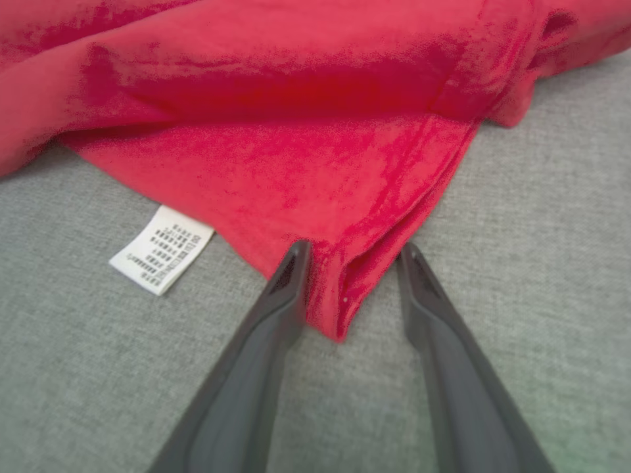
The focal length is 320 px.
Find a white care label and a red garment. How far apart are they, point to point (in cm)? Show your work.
White care label: at (170, 242), depth: about 10.7 cm
Red garment: at (281, 113), depth: about 12.1 cm
Gap across the image: about 5.9 cm
Depth gap = 12.1 - 10.7 = 1.4 cm
Total distance = sqrt(gap across the image^2 + depth gap^2) = sqrt(5.9^2 + 1.4^2) = 6.1 cm
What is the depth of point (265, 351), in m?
0.069
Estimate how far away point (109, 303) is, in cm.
10.0
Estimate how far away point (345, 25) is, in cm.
10.0
